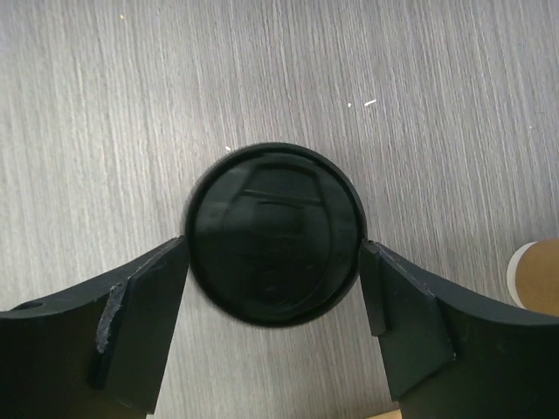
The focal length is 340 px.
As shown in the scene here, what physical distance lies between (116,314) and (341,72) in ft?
0.803

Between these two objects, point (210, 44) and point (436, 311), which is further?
point (210, 44)

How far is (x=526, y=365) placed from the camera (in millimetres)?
55

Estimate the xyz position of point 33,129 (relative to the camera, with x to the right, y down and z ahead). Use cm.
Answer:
(-17.3, -5.6, 23.7)

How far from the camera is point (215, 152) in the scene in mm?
253

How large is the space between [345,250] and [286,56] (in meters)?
0.177

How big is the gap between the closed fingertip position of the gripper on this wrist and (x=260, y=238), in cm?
1.0

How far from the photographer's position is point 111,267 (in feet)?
0.784

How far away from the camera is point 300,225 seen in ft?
0.514

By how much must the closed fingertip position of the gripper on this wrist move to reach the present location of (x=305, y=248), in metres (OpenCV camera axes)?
(0.014, 0.000, 0.007)

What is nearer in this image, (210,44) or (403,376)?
(403,376)

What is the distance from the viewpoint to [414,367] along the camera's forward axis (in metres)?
0.096

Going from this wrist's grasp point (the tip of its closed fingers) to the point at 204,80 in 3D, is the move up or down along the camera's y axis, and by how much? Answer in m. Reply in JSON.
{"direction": "up", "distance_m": 0.114}

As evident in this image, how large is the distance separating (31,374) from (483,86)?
0.340 m

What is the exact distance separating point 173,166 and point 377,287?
0.573ft

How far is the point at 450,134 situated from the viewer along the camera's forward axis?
0.280 meters

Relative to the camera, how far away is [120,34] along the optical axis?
24.8cm

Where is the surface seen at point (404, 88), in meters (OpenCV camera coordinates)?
(0.101, -0.098, 0.277)

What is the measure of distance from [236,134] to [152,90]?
6.9cm

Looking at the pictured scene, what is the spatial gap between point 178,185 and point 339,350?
17.2 centimetres

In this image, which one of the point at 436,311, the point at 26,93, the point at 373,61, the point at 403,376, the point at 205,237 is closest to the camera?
the point at 436,311

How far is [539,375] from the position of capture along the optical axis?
5.5 cm

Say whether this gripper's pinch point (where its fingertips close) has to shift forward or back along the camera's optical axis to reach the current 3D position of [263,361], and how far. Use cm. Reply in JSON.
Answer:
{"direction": "forward", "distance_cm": 10.1}

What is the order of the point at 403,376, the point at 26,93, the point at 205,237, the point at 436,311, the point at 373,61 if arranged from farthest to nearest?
the point at 373,61 → the point at 26,93 → the point at 205,237 → the point at 403,376 → the point at 436,311

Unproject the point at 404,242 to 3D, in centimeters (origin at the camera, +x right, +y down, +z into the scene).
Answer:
(9.8, 2.6, 27.0)

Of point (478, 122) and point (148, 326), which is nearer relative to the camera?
point (148, 326)

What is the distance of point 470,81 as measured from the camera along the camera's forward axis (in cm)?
28.5
